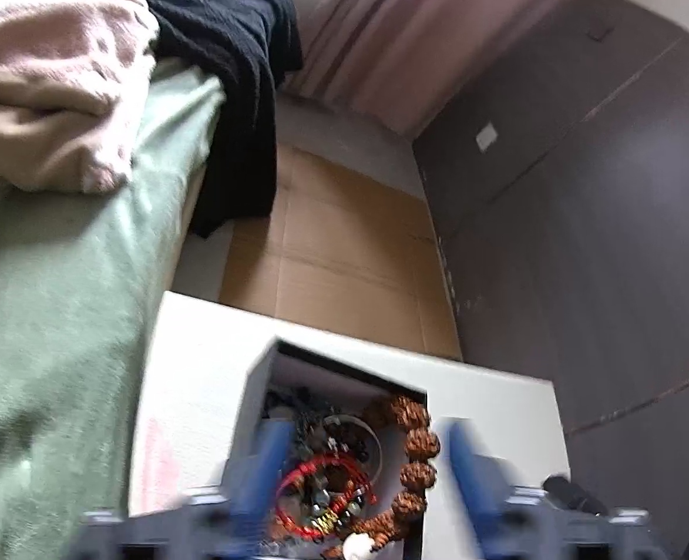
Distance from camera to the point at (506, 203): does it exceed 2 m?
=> no
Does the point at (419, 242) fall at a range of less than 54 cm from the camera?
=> no
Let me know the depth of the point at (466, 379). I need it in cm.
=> 32.5 cm
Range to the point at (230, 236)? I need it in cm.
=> 85.0 cm
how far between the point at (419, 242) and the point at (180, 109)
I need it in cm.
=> 97.1 cm
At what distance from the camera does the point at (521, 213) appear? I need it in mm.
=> 947 mm
